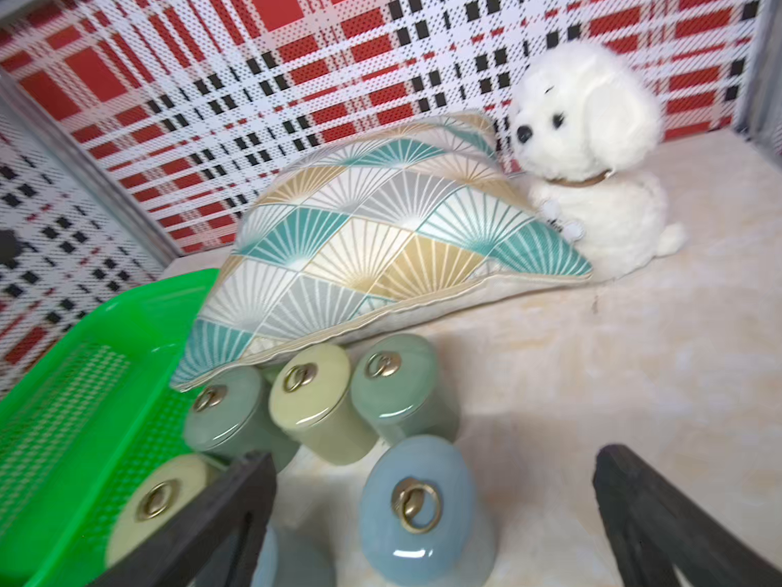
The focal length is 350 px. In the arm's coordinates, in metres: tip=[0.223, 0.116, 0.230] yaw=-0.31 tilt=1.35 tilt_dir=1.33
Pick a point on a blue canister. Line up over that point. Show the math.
Blue canister: pixel (418, 509)
Where the gripper would land: below the image
Gap right in the image: about -0.047 m
Gap up in the image: about 0.036 m
Image right, in the arm's axes = (cos(yaw), sin(yaw)) = (cos(-0.31), sin(-0.31)) = (0.952, -0.305)
Image up, in the arm's axes = (-sin(yaw), cos(yaw)) = (0.305, 0.952)
Move = gap right * image right + gap up * image up = -0.047 * (0.952, -0.305) + 0.036 * (0.305, 0.952) = (-0.034, 0.049) m
New position = tip + move = (0.223, 0.116) + (-0.034, 0.049) = (0.189, 0.165) m
Distance to move = sqrt((-0.034)^2 + 0.049^2) = 0.060 m
Lined up to begin with (within 0.02 m)? 0.060 >= 0.02, so no
